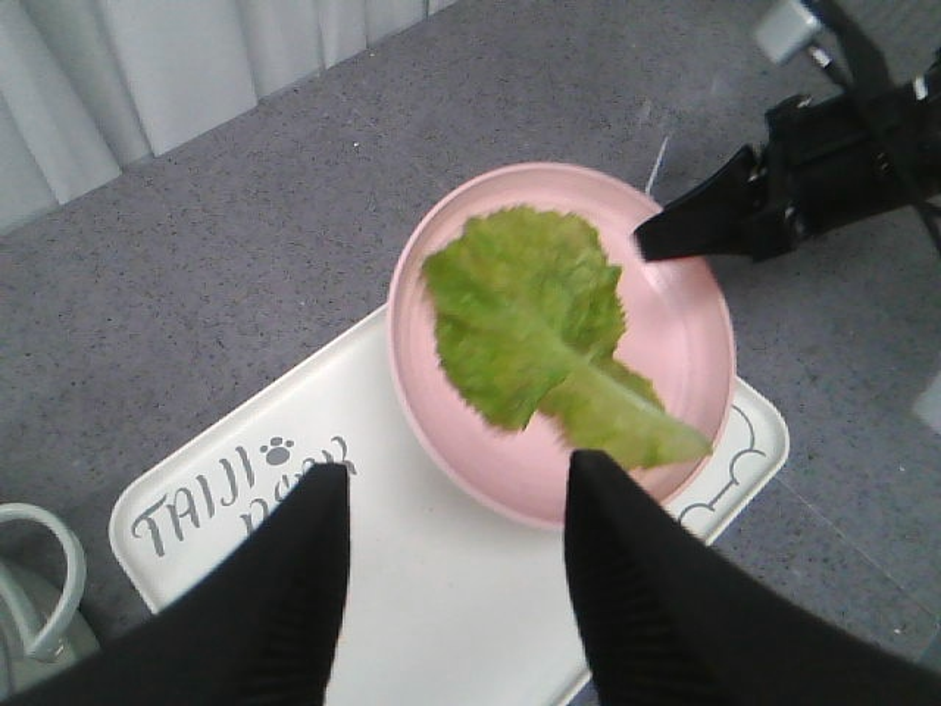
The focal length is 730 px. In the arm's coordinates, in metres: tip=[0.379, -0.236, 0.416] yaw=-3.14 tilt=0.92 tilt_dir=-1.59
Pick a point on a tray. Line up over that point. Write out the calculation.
Tray: pixel (459, 618)
Where the gripper would land: (418, 683)
Offset right in the picture ≈ 0.023 m
Offset up in the picture ≈ 0.034 m
Picture right, in the arm's axes = (cos(yaw), sin(yaw)) = (cos(-3.14), sin(-3.14)) = (-1.000, -0.002)
Picture up, in the arm's axes = (-sin(yaw), cos(yaw)) = (0.002, -1.000)
Move = offset right × picture right + offset up × picture up = 0.023 × (-1.000, -0.002) + 0.034 × (0.002, -1.000) = (-0.023, -0.034) m
Target = tip + move = (0.379, -0.236) + (-0.023, -0.034) = (0.356, -0.270) m
Length of the move = √((-0.023)² + (-0.034)²) = 0.041 m
Lined up before the move (within 0.02 m)? 0.041 ≥ 0.02, so no
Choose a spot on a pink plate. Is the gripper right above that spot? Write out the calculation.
Pink plate: pixel (678, 341)
Where the gripper would land: (418, 683)
Offset right in the picture ≈ 0.149 m
Offset up in the picture ≈ 0.177 m
Picture right, in the arm's axes = (cos(yaw), sin(yaw)) = (cos(-3.14), sin(-3.14)) = (-1.000, -0.002)
Picture up, in the arm's axes = (-sin(yaw), cos(yaw)) = (0.002, -1.000)
Move = offset right × picture right + offset up × picture up = 0.149 × (-1.000, -0.002) + 0.177 × (0.002, -1.000) = (-0.149, -0.177) m
Target = tip + move = (0.379, -0.236) + (-0.149, -0.177) = (0.230, -0.413) m
Length of the move = √((-0.149)² + (-0.177)²) = 0.231 m
Lined up (within 0.02 m)? 0.231 ≥ 0.02, so no
